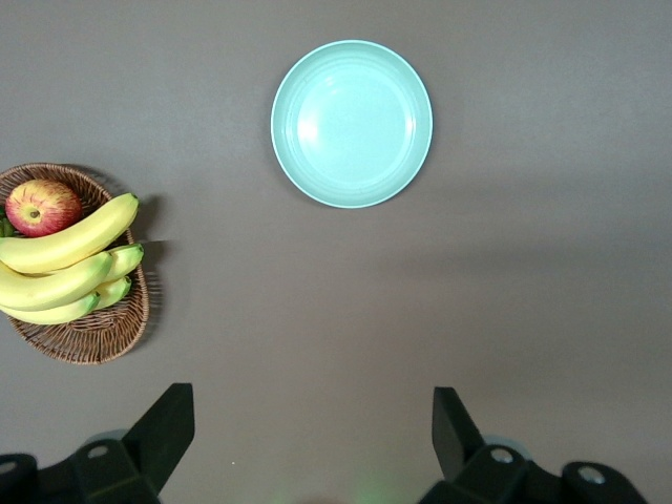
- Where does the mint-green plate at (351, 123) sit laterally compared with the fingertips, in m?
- 0.025 meters right
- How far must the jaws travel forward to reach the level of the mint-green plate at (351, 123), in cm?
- 37.1 centimeters
